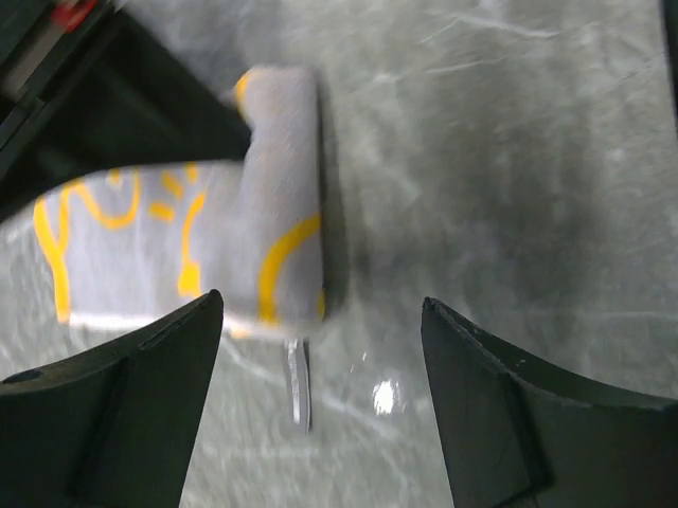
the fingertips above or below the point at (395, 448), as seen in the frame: Above.
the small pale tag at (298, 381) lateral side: Left.
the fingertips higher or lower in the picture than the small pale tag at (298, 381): Higher.
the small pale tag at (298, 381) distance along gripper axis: 10 mm.
